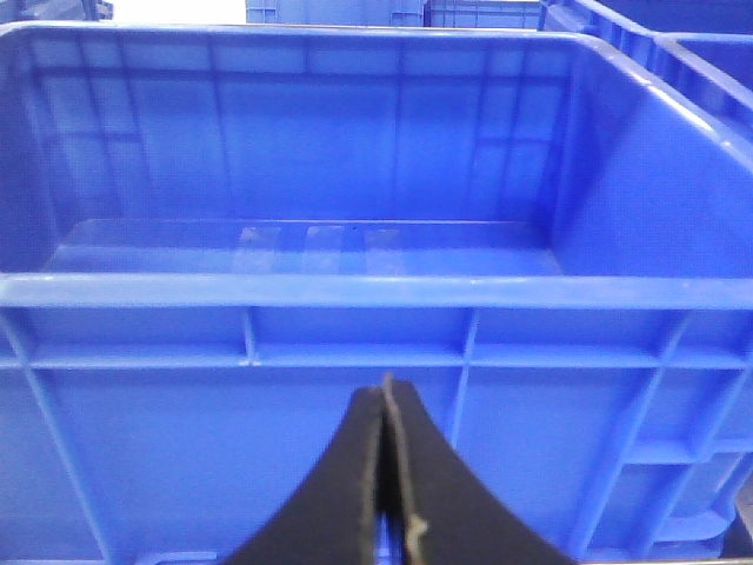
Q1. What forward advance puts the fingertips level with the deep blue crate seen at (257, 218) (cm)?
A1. 36.5 centimetres

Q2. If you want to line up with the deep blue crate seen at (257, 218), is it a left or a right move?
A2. left

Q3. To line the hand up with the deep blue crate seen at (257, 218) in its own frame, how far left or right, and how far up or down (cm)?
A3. left 9.8 centimetres / down 5.7 centimetres

